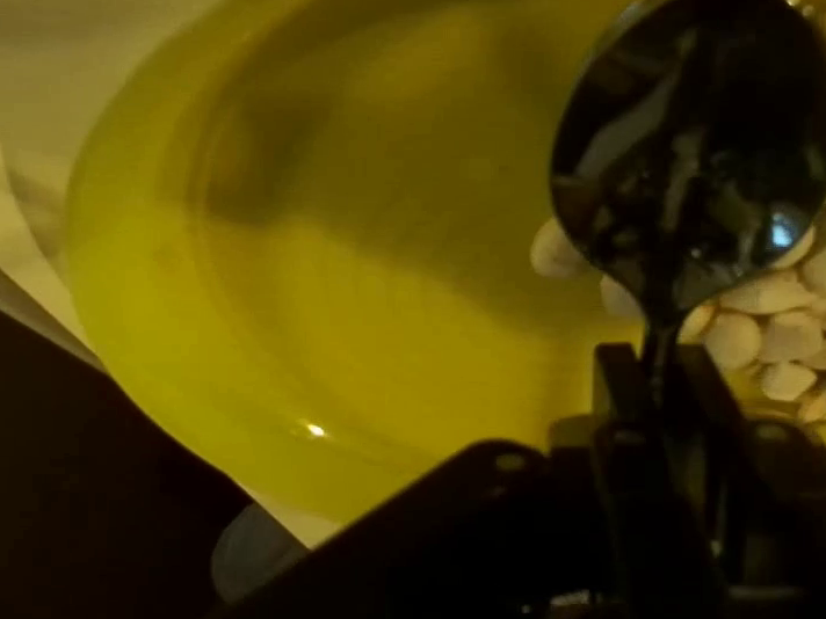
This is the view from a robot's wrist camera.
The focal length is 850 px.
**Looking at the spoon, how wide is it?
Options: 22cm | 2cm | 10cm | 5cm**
5cm

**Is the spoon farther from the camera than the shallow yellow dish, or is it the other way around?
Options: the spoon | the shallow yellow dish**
the shallow yellow dish

